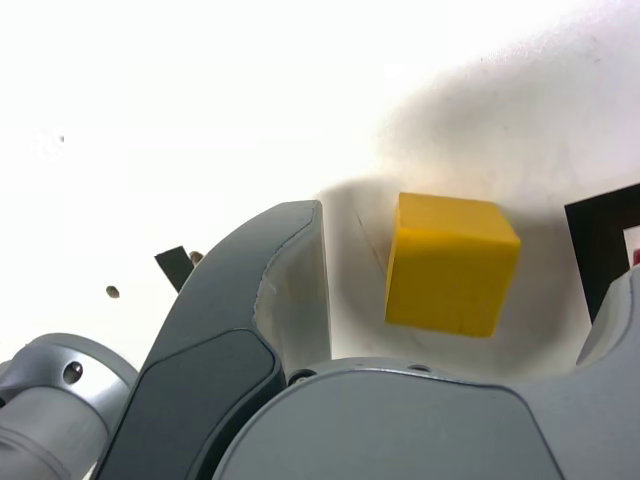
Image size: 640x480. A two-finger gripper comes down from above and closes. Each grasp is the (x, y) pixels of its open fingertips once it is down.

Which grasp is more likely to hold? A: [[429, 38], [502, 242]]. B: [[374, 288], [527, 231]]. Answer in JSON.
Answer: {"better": "B", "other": "finger_hits_object"}

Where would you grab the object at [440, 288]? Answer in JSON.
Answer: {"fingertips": [[376, 180], [518, 295]]}

